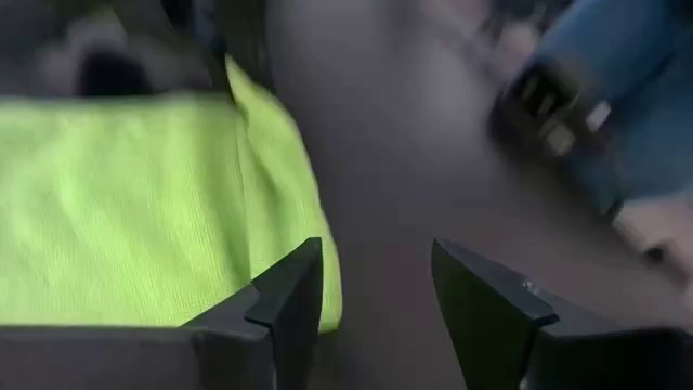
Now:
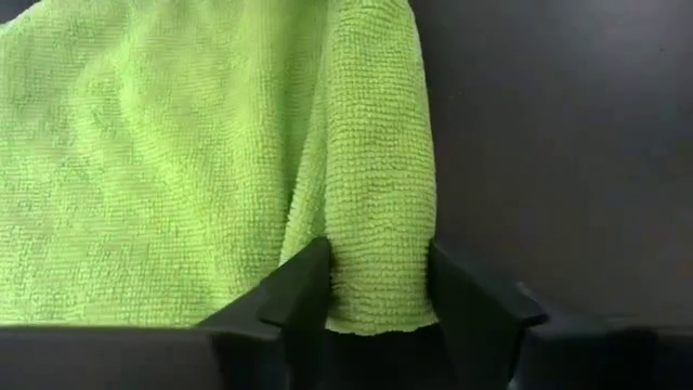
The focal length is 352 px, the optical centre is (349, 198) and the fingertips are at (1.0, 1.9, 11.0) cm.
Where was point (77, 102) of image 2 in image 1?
[14, 196]
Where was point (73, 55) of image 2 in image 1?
[6, 161]
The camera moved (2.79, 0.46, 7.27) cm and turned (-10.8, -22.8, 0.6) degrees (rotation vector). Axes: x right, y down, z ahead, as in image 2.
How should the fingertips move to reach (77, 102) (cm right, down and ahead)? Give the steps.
Match in image 1: (14, 196)
Lens distortion: small
Corrected for the turn = (14, 196) rotated by (10.8, 22.8, -0.6) degrees = (212, 138)
Shift in x = 212 - 77 = 135 px
Pixels from centre = 212 - 349 = -137 px
Depth = (focal length * move right - pixels from centre * move ahead) / shift = (352 * 2.79 - (-137) * 7.27) / 135 = (982.08 - (-995.99)) / 135 = 1978.07 / 135 = 14.7 cm
Right of the camera ~ -11.5 cm
Down from the camera ~ -4.1 cm
From the fingertips = (right, down, depth) - fingertips = (-11.5, -4.1, 14.7) - (1.0, 1.9, 11.0) = (-12.5, -6.0, 3.7) cm
Between the fingers? no
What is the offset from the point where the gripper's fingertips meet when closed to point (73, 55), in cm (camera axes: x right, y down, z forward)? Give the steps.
Match in image 1: (6, 161)
Lens distortion: small
Corrected for the turn = (6, 161) rotated by (10.8, 22.8, -0.6) degrees = (204, 110)
Shift in x = 204 - 73 = 131 px
Pixels from centre = 204 - 349 = -145 px
Depth = (focal length * move right - pixels from centre * move ahead) / shift = (352 * 2.79 - (-145) * 7.27) / 131 = (982.08 - (-1054.15)) / 131 = 2036.23 / 131 = 15.5 cm
Right of the camera ~ -12.4 cm
Down from the camera ~ -6.4 cm
From the fingertips = (right, down, depth) - fingertips = (-12.4, -6.4, 15.5) - (1.0, 1.9, 11.0) = (-13.4, -8.3, 4.5) cm
Between the fingers? no
